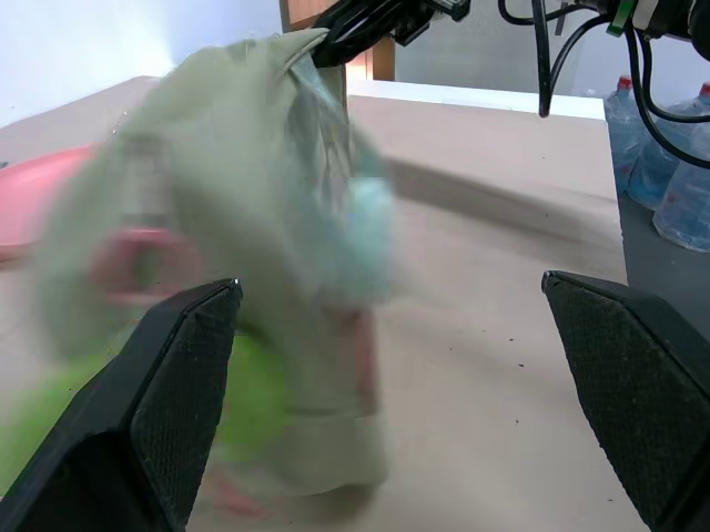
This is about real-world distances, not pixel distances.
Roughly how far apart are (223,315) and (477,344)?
21.3 centimetres

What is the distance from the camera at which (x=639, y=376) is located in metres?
0.07

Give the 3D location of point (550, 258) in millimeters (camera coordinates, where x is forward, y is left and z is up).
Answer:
(344, -152, 5)

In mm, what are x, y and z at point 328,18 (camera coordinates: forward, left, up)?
(280, 18, 159)

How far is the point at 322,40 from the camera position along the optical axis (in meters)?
0.26

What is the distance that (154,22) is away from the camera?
2.692 ft

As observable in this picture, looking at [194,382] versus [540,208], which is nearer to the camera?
[194,382]

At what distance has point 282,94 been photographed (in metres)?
0.21

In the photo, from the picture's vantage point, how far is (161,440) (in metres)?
0.06

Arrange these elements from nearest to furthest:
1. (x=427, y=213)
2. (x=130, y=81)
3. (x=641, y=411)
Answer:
1. (x=641, y=411)
2. (x=427, y=213)
3. (x=130, y=81)

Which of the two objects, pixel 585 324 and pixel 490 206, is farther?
pixel 490 206

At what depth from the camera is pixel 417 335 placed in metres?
0.28

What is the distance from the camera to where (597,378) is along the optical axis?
0.269ft

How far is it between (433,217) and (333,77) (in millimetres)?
157

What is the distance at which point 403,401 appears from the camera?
241mm

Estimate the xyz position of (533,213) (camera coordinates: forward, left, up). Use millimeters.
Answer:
(396, -158, 47)

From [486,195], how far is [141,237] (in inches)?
14.23

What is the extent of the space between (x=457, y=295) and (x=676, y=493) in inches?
9.78

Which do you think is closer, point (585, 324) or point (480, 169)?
point (585, 324)

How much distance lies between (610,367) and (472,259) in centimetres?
26.9

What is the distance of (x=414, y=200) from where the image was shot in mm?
414

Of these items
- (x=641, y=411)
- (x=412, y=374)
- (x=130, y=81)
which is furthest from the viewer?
(x=130, y=81)

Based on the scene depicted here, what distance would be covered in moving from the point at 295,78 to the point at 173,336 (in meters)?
0.19
